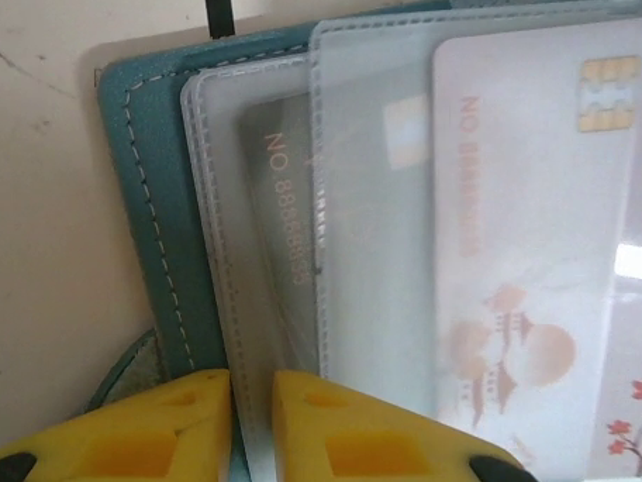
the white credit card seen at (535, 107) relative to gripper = right by 4.5 cm, up by 4.5 cm, forward by 1.6 cm
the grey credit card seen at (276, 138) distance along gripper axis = 0.8 cm
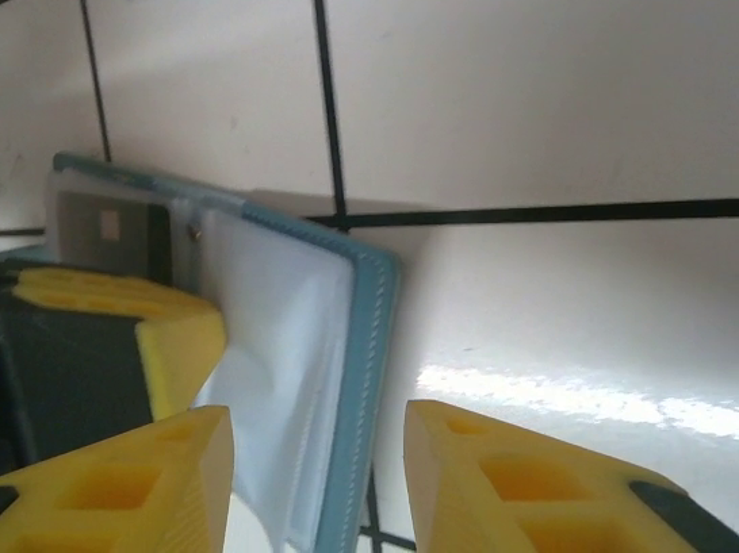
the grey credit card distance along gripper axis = 10.9 cm
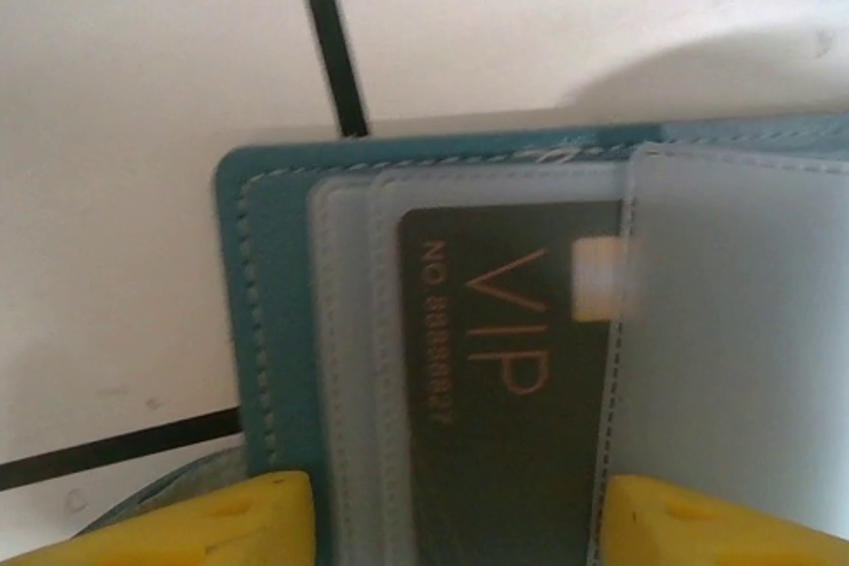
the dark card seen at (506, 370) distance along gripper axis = 0.6 cm
